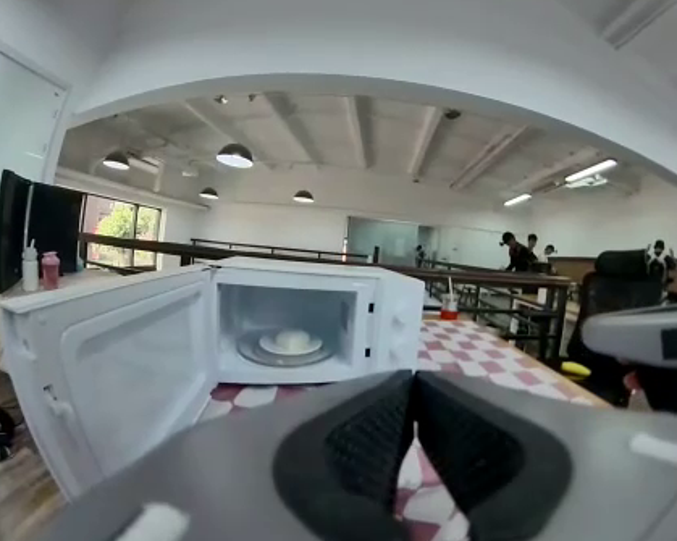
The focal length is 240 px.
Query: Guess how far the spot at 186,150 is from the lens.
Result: approx. 4.73 m
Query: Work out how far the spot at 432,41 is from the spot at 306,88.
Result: approx. 0.97 m
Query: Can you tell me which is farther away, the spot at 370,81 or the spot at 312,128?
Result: the spot at 312,128
